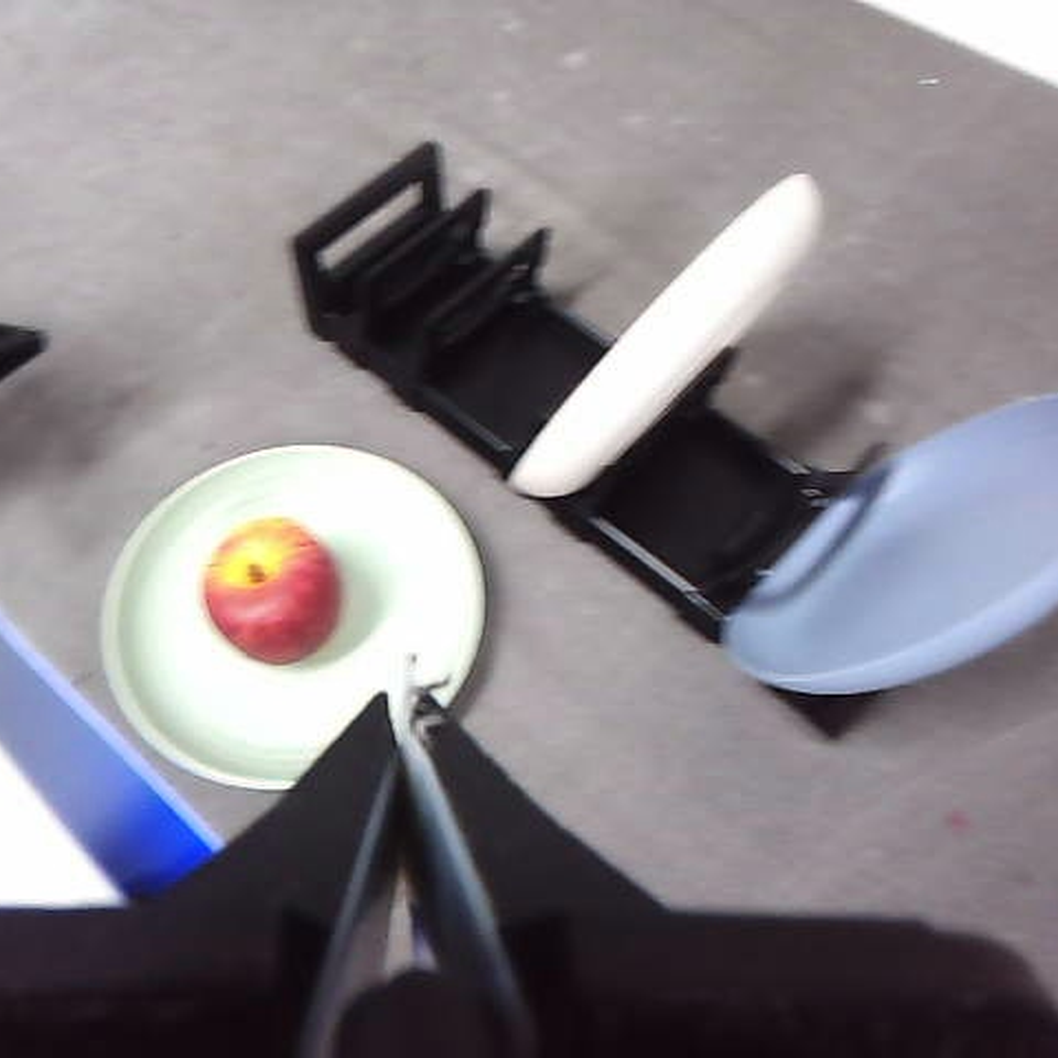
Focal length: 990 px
Is the breadth of the apple smaller than 100 mm?
Yep
Please tell me the depth of the plate at x=243, y=721 as seen from the camera. No need to be exact. Tell me briefly.
The depth is 515 mm.
